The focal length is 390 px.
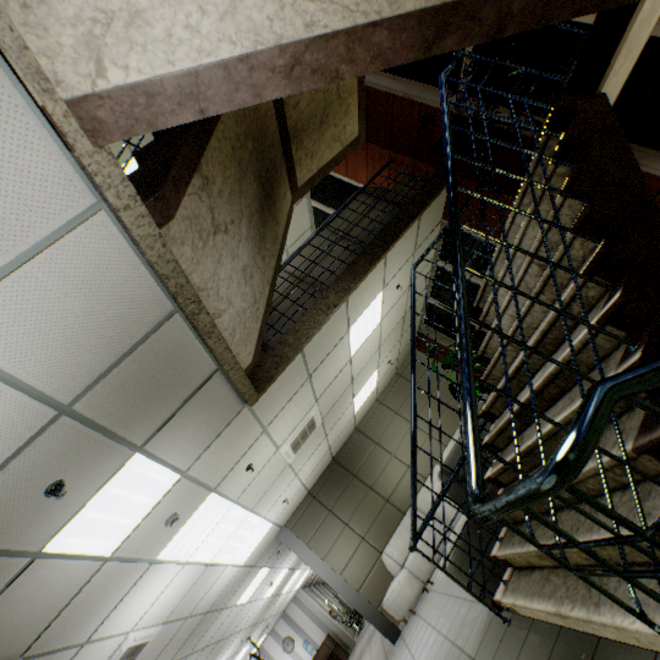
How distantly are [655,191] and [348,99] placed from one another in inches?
175

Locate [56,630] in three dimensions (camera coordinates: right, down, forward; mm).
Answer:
(-2647, 2908, 3801)

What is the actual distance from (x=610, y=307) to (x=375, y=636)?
45.0 ft

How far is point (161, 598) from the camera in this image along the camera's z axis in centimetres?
554

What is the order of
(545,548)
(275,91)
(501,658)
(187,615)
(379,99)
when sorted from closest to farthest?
(545,548)
(275,91)
(501,658)
(379,99)
(187,615)

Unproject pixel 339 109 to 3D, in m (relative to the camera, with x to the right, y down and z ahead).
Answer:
(0.15, -3.47, 6.15)

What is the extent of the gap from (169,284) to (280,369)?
2.30m

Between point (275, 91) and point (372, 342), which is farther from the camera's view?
point (372, 342)

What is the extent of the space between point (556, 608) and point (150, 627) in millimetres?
5849

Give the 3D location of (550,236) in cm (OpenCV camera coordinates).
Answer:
(164, -69, 290)

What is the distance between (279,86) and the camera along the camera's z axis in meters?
1.93

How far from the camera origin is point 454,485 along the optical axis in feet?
13.9

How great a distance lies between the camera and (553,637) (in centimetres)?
261

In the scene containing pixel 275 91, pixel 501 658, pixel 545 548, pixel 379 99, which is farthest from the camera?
pixel 379 99

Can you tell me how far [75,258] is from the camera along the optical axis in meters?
2.14

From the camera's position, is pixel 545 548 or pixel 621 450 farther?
pixel 621 450

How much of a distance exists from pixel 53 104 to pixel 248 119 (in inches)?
110

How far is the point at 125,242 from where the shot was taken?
234 cm

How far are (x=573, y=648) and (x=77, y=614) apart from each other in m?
4.43

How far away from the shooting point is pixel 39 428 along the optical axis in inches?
98.5

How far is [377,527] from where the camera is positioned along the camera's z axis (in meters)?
9.23

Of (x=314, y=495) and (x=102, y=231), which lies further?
(x=314, y=495)

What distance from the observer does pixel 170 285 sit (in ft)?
8.77
